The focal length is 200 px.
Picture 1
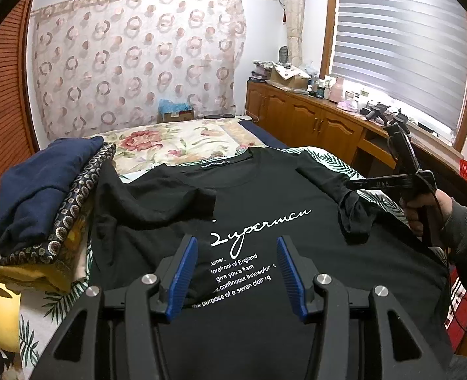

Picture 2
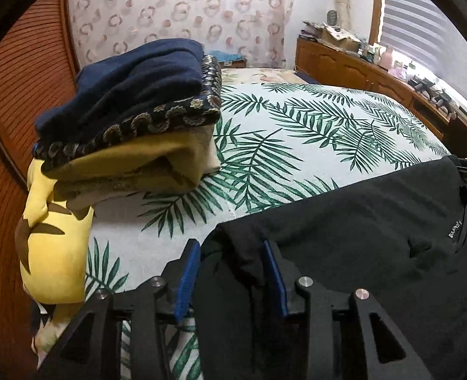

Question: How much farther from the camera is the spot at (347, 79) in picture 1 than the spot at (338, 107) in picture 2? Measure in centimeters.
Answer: 118 centimetres

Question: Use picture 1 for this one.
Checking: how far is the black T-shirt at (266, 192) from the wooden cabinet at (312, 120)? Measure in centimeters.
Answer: 139 centimetres

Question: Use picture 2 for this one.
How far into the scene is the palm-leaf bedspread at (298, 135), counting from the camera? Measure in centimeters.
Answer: 22 centimetres

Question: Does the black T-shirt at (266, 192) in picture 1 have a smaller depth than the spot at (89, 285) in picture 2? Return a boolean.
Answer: false

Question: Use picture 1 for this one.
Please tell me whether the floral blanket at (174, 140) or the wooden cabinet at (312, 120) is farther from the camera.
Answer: the wooden cabinet

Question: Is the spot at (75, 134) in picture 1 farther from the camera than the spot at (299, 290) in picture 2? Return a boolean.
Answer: true

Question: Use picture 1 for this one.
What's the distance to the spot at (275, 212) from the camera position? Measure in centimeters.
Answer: 29 centimetres

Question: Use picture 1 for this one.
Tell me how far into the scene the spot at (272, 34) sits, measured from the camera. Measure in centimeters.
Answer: 184 centimetres

